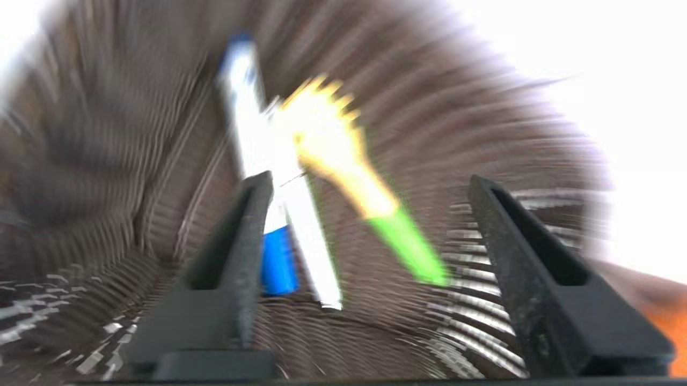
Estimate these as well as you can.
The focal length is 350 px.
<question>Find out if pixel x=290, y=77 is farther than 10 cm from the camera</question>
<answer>yes</answer>
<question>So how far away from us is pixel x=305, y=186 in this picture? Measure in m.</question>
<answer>Roughly 0.273 m.</answer>
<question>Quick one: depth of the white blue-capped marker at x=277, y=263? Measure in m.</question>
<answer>0.237 m, roughly.</answer>
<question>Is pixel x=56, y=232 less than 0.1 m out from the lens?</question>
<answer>no</answer>
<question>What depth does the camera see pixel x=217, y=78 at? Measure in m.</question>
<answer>The depth is 0.253 m.</answer>
